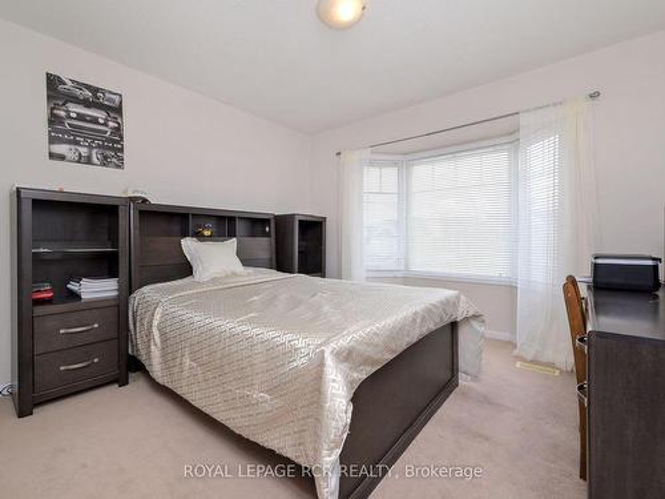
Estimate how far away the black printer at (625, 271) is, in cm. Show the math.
Edge pixels: (590, 272), (660, 275)
Actual size: about 38.5 cm
Size in pixels = sqrt((660 - 590)^2 + (275 - 272)^2) = 70 px
Focal length: about 310 px
Distance = focal length * actual size / size in pixels = 310 * 38.5 / 70 = 170.5 cm
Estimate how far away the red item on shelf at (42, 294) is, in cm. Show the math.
Edge pixels: (31, 296), (53, 293)
Actual size: about 14.4 cm
Size in pixels = sqrt((53 - 31)^2 + (296 - 293)^2) = 22 px
Distance = focal length * actual size / size in pixels = 310 * 14.4 / 22 = 202.9 cm
